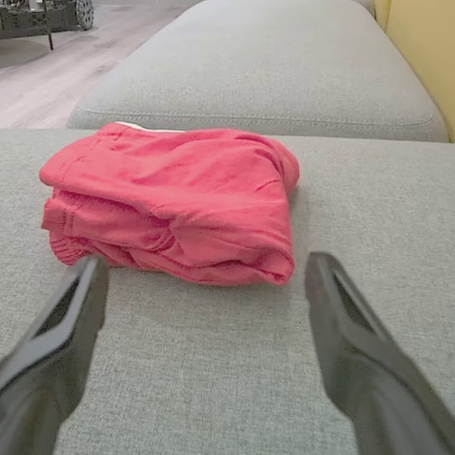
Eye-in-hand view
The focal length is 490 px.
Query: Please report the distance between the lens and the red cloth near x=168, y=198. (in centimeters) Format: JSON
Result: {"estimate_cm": 27.0}
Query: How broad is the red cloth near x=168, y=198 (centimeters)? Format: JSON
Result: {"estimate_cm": 13.8}
